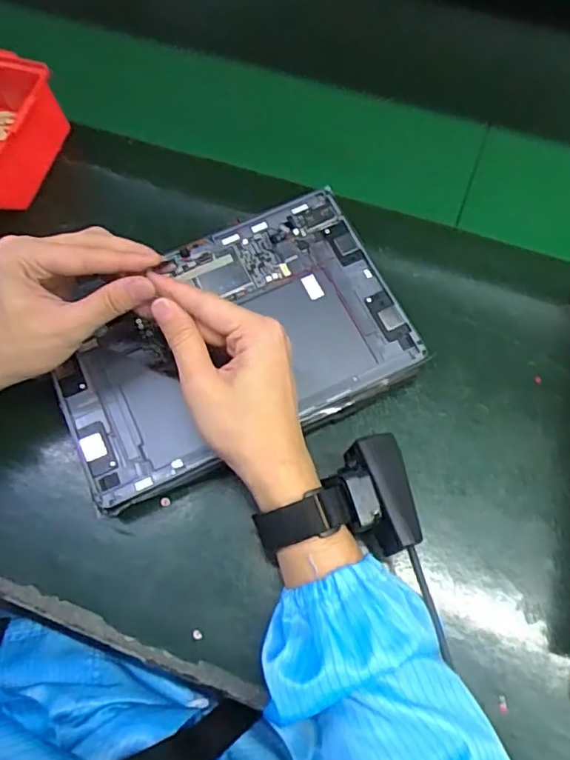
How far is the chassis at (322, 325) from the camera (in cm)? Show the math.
Endpoints: (63, 418), (382, 277)
Real size ≈ 26.4 cm
Size in the image = √((382 − 63)² + (418 − 277)²) = 349 px
Focal length ≈ 580 px
Distance from the camera = focal length × real size / size in the image = 580 × 26.4 / 349 = 43.9 cm
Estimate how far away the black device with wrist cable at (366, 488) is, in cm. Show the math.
Endpoints: (355, 440), (402, 551)
Real size ≈ 7.2 cm
Size in the image = √((402 − 355)² + (551 − 440)²) = 121 px
Distance from the camera = focal length × real size / size in the image = 580 × 7.2 / 121 = 34.5 cm
